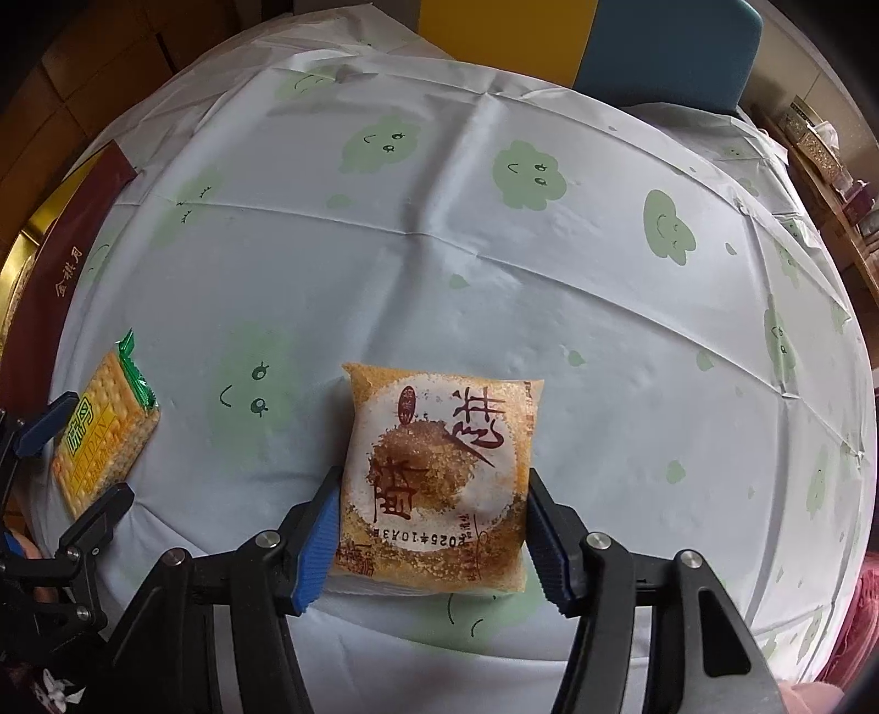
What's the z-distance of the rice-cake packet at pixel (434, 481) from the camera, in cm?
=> 9.8 cm.
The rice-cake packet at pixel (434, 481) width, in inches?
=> 2.3 in.
